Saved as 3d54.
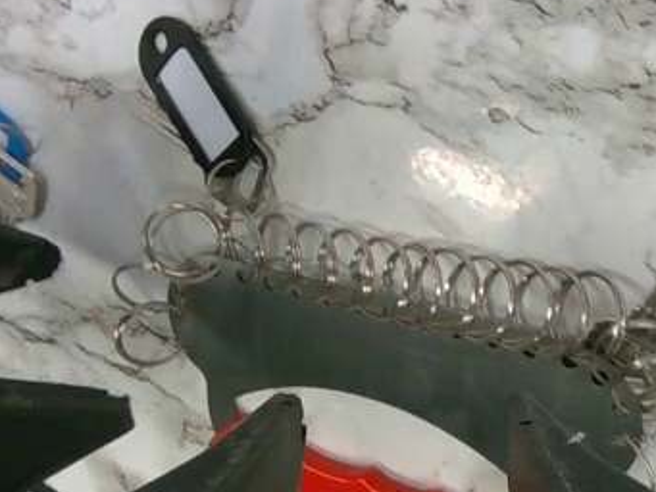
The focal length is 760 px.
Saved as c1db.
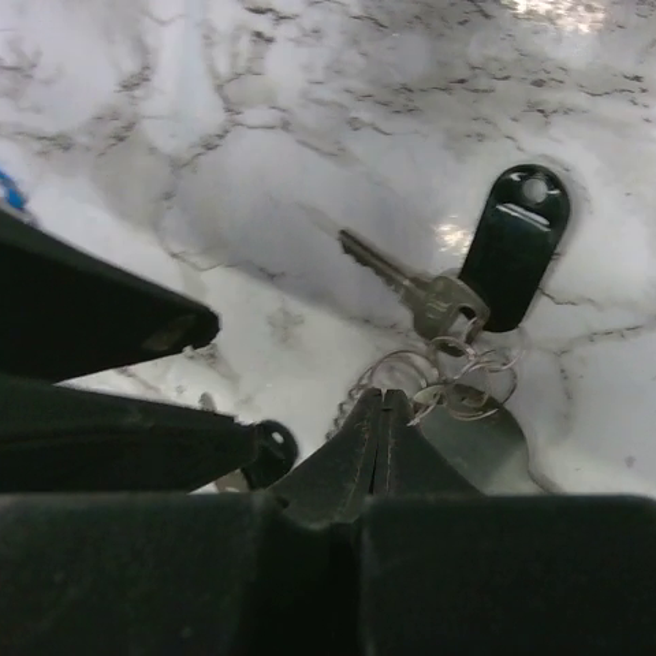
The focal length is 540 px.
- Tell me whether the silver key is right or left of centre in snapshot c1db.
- right
